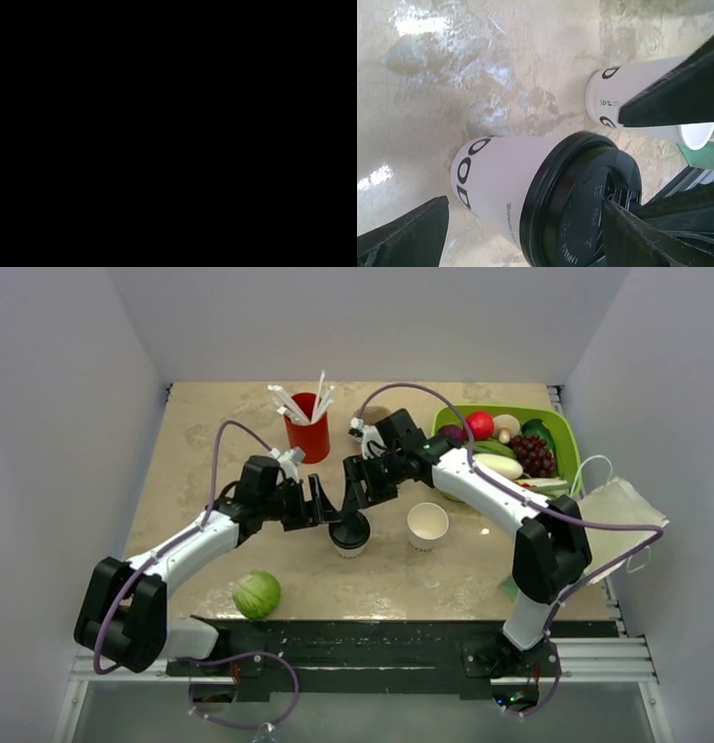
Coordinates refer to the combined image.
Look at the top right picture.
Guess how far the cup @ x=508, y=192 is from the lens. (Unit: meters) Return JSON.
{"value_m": 0.169}
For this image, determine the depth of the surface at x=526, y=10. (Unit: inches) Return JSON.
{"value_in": 10.7}
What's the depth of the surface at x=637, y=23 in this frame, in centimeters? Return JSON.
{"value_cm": 38.7}
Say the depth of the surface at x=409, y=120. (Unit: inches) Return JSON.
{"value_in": 8.5}
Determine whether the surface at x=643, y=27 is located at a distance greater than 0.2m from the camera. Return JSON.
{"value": true}
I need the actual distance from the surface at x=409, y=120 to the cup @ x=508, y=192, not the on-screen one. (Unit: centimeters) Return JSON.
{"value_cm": 9.5}
